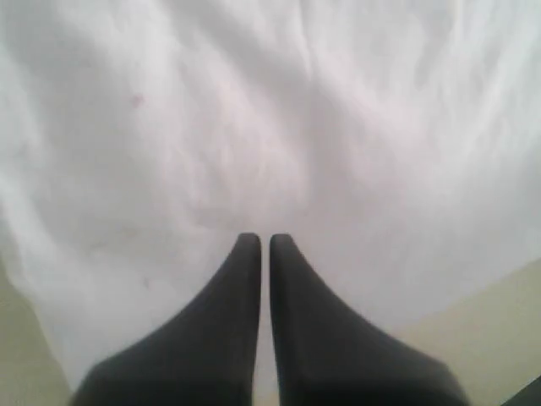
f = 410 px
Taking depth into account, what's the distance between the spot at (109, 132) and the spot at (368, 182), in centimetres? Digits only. 11
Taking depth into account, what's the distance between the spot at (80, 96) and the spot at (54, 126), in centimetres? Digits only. 1
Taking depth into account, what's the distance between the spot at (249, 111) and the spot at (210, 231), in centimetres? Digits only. 5
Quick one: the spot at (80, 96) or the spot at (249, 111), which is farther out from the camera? spot at (249, 111)
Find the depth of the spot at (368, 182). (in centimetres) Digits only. 19
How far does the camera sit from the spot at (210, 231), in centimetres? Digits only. 16
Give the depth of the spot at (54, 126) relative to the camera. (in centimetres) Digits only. 12
